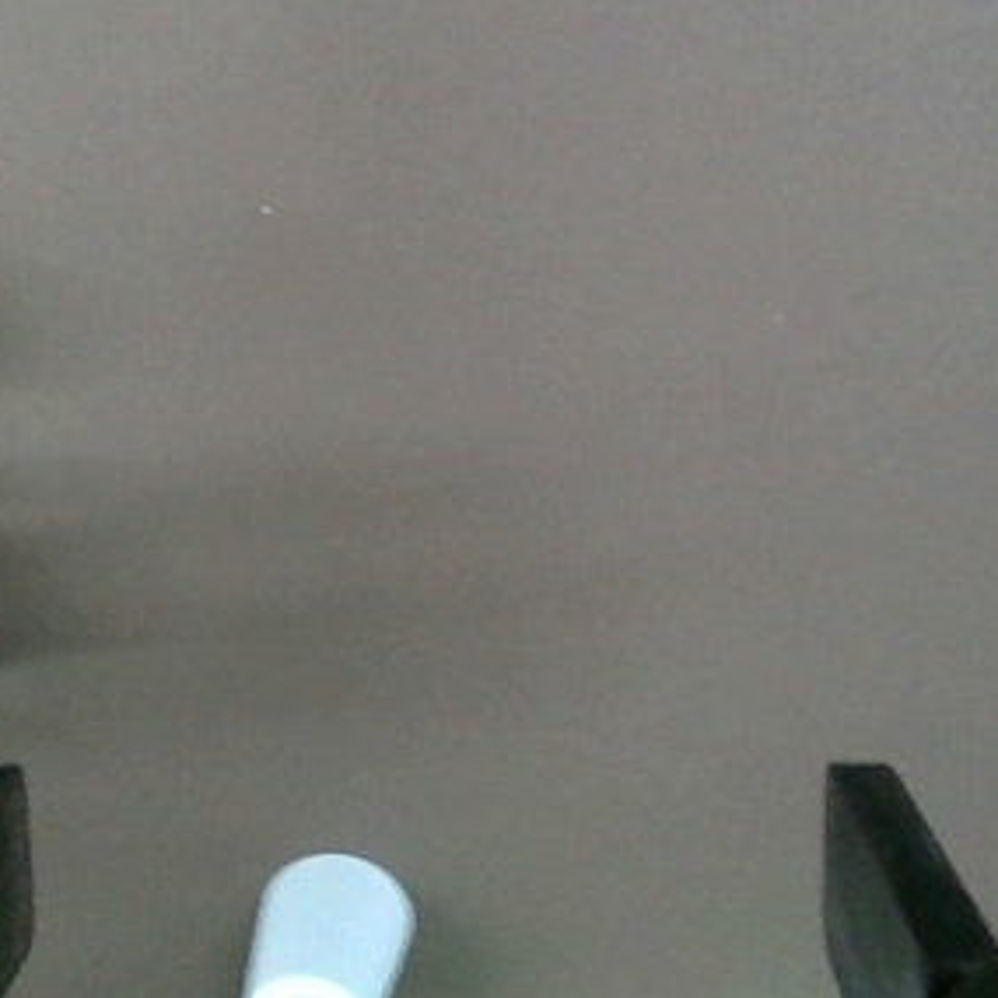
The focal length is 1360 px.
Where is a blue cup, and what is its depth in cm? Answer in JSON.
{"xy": [323, 964], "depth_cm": 61.1}
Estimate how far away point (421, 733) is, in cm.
66.8
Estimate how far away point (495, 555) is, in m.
0.64
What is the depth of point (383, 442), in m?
0.63
